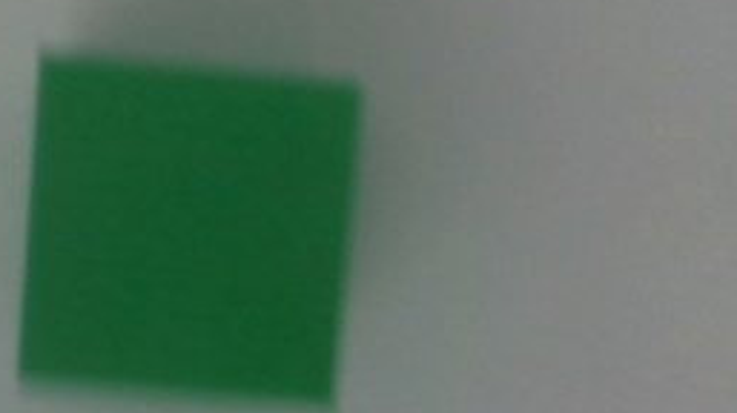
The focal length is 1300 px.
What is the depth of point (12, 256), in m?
0.252
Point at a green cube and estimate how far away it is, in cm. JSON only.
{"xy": [193, 230], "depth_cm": 19.2}
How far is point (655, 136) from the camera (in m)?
0.252
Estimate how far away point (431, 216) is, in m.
0.252
